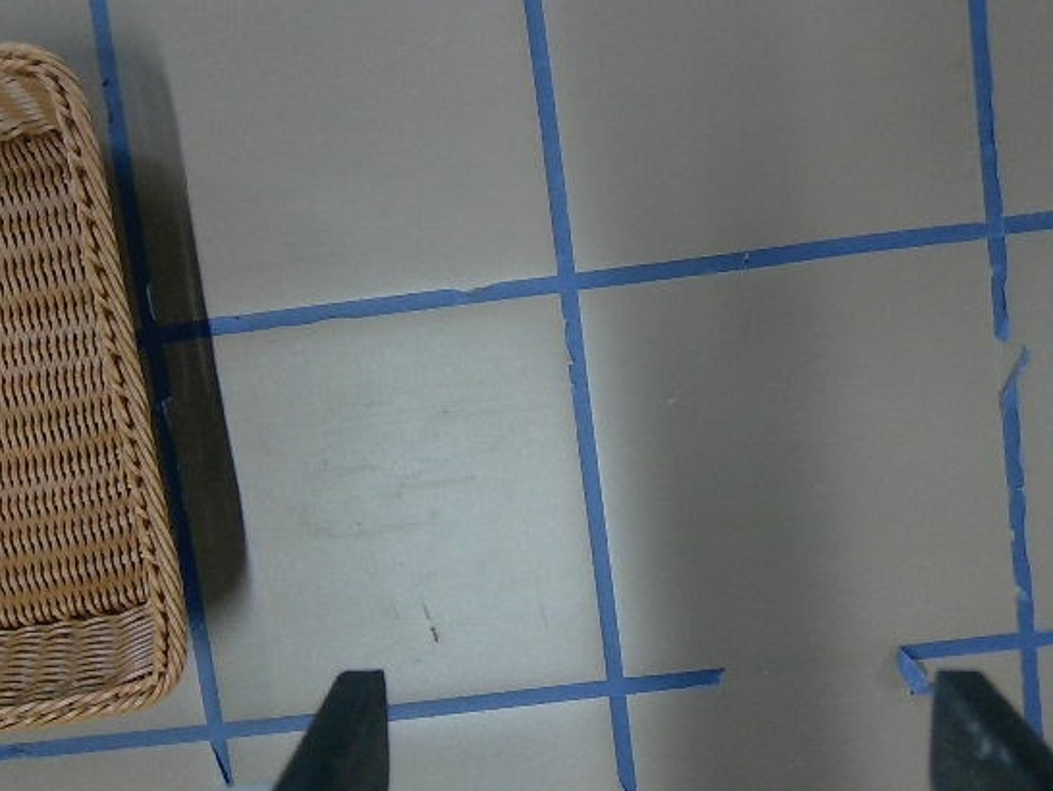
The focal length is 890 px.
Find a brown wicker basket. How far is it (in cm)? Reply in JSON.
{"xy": [74, 633], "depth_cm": 50.6}
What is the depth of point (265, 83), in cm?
49.6
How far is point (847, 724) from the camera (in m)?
0.53
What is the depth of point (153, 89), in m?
0.50
